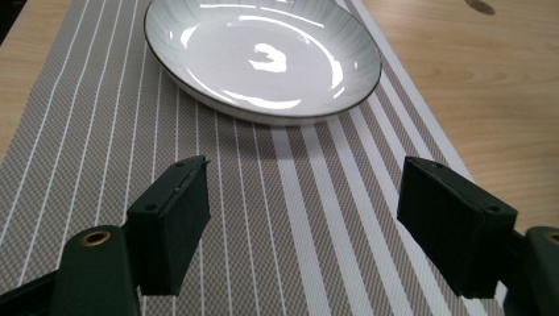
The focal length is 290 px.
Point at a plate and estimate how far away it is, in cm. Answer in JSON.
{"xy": [274, 59], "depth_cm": 24.7}
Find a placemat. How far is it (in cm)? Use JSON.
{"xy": [309, 250], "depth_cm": 15.8}
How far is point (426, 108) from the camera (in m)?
0.254
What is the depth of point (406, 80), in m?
0.273
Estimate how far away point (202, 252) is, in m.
0.146
